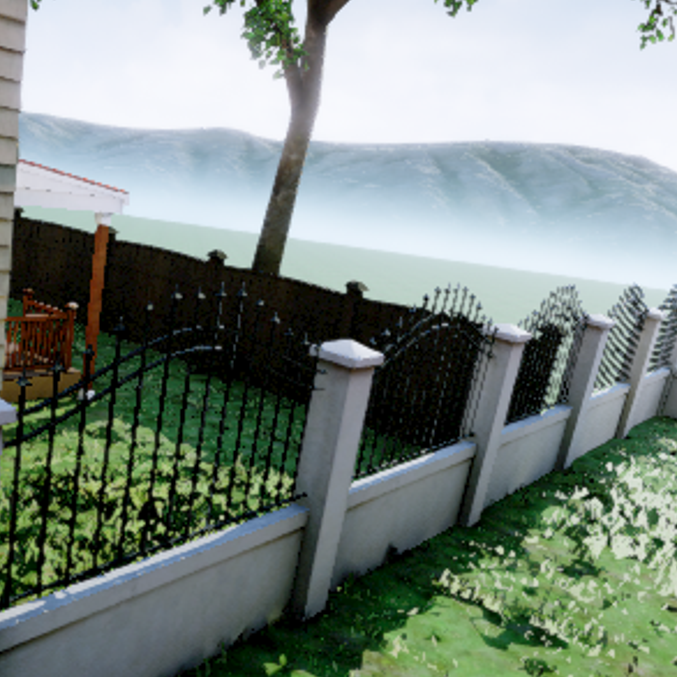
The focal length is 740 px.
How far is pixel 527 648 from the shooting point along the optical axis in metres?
6.61

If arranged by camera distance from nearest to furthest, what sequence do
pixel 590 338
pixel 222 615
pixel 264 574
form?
pixel 222 615, pixel 264 574, pixel 590 338

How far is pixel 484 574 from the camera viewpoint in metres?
7.60

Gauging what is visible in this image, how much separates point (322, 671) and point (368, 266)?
144 feet

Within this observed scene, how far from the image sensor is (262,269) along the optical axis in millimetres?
13689

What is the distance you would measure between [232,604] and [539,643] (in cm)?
291

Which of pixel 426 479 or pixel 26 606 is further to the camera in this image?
pixel 426 479

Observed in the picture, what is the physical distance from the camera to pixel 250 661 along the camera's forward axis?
17.9 feet

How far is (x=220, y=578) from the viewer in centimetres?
523

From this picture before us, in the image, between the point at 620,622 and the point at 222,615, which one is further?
the point at 620,622

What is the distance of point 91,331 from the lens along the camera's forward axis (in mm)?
10582

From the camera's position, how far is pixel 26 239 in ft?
55.7

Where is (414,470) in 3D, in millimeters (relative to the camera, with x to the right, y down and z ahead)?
(701, 1336, 7553)

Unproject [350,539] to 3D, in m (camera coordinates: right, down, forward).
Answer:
(0.07, 1.86, 6.81)

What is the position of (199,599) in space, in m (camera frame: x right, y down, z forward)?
(-1.00, 1.87, 5.08)

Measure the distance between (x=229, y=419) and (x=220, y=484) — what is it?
270cm

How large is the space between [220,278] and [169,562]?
9.47 metres

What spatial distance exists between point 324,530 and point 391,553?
5.82 feet

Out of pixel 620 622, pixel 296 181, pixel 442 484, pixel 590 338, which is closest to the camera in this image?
pixel 620 622

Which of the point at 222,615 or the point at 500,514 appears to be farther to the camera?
the point at 500,514

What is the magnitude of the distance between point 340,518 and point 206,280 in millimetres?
8448

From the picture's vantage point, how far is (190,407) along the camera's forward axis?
37.6 feet

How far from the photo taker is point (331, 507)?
6090mm
